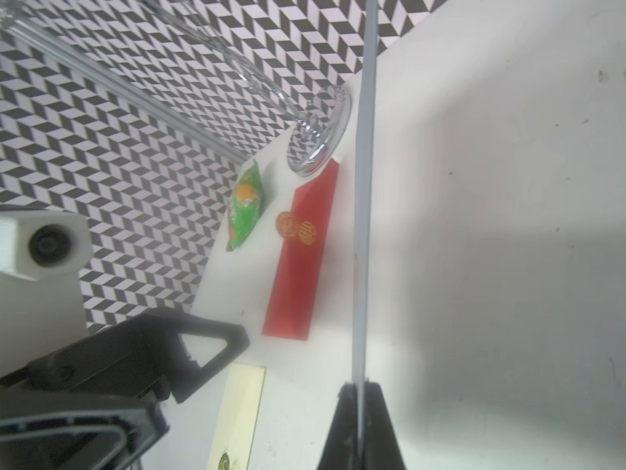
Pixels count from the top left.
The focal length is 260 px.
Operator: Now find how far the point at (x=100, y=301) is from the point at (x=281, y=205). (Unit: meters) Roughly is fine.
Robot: About 0.49 meters, straight-line.
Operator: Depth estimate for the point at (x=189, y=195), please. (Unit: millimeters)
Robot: Its depth is about 737 millimeters.
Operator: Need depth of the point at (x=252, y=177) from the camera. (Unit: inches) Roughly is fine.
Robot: That's 21 inches.
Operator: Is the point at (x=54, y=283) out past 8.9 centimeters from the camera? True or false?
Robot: True
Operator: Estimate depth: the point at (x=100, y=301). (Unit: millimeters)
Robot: It's roughly 635 millimeters from the lens.
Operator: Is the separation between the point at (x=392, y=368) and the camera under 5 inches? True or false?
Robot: False
